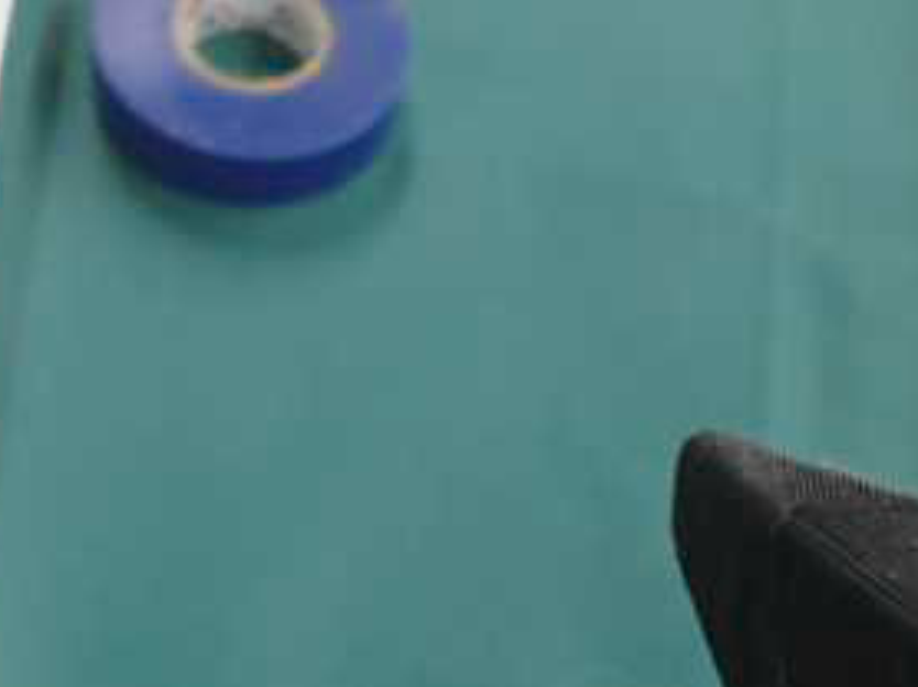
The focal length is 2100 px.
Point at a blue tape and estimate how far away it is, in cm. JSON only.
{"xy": [222, 137], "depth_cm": 47.5}
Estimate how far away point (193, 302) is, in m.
0.474
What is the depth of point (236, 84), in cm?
48.3
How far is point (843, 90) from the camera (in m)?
0.526
